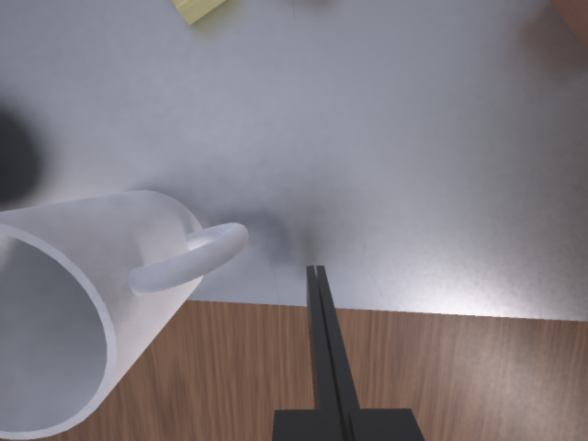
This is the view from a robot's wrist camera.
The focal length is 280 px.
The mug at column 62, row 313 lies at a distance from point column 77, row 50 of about 141 mm.
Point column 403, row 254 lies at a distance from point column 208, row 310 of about 130 mm.
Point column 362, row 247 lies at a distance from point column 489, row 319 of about 97 mm.
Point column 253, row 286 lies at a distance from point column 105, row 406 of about 141 mm.
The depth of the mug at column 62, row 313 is 142 mm.
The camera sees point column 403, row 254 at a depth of 173 mm.
